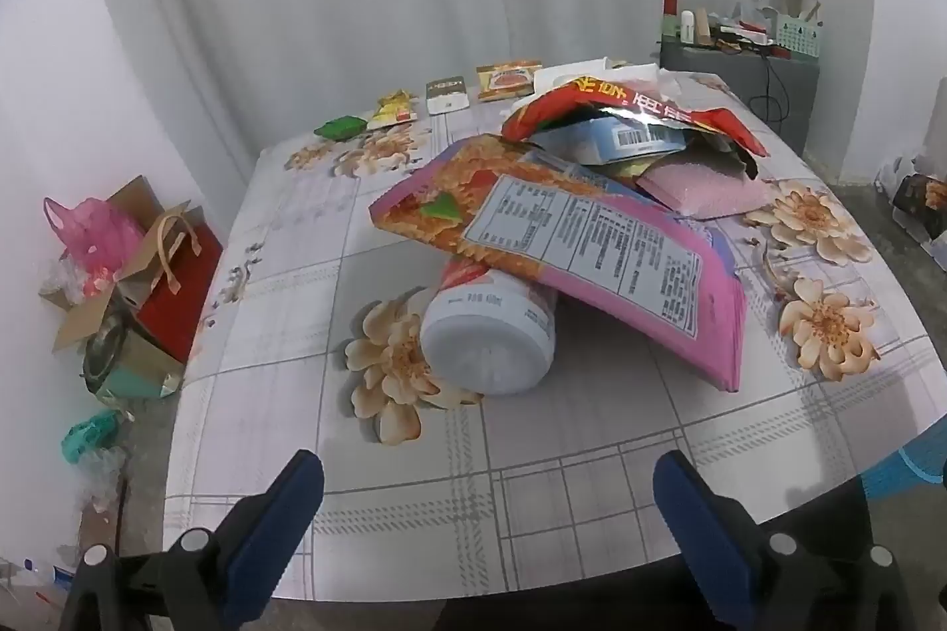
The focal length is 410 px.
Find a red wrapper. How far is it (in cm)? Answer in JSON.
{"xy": [617, 104], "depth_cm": 21.9}
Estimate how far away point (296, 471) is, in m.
0.093
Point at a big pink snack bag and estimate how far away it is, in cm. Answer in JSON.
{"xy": [590, 237], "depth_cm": 19.1}
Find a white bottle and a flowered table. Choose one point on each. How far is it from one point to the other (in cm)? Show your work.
White bottle: at (491, 336), depth ~ 17.9 cm
Flowered table: at (550, 496), depth ~ 18.3 cm
Difference in the image plane ~ 8.0 cm
Depth difference = 18.3 - 17.9 = 0.4 cm
Total distance = sqrt(difference in the image plane**2 + depth difference**2) = sqrt(8.0**2 + 0.4**2) = 8.0 cm
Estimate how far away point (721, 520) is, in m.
0.070
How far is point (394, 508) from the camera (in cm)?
19.2
